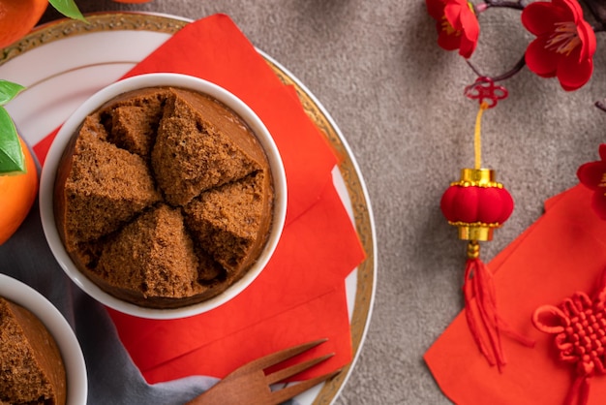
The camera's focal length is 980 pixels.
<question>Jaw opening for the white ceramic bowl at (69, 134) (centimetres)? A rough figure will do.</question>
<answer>9 cm.</answer>
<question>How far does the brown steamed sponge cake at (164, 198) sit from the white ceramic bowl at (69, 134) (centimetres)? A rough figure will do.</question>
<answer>5 cm.</answer>
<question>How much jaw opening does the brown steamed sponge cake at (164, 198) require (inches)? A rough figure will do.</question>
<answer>3 in.</answer>
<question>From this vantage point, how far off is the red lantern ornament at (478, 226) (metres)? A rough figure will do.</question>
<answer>0.43 m.</answer>
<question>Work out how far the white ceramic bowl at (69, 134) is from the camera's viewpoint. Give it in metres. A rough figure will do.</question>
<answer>0.37 m.</answer>
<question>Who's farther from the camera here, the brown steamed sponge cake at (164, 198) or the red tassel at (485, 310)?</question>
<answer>The red tassel.</answer>
